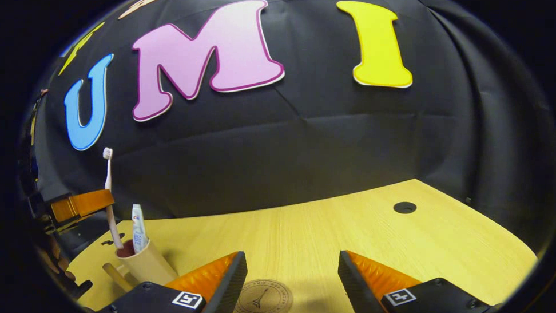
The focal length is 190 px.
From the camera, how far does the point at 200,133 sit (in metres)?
0.385

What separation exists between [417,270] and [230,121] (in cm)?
45.3

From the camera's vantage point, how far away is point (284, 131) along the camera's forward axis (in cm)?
39.2

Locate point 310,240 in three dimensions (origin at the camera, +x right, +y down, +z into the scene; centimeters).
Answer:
(6.0, 17.8, 30.9)

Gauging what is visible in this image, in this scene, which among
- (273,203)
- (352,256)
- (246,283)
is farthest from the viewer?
(273,203)

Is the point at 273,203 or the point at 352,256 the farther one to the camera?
the point at 273,203

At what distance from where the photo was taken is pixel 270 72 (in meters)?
0.340

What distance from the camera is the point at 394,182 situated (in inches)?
17.50

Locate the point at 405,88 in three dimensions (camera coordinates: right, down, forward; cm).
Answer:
(30.6, -20.1, 34.3)

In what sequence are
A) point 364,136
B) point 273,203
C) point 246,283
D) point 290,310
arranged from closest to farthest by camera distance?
point 290,310, point 246,283, point 364,136, point 273,203

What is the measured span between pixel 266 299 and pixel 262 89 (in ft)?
1.360

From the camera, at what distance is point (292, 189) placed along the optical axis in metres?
0.457

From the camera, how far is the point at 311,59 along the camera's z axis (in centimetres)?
33.3

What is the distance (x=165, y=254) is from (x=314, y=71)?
0.571 m

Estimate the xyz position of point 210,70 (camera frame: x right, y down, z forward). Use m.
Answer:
(-0.143, -0.209, 0.332)

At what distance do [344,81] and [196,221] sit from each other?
568mm

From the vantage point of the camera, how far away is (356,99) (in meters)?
0.363

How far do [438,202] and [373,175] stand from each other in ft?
0.637

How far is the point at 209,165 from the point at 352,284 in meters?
0.403

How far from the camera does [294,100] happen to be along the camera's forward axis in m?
0.366

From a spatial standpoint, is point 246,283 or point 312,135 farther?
point 312,135

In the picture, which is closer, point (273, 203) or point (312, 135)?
point (312, 135)

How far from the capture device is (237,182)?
0.445m
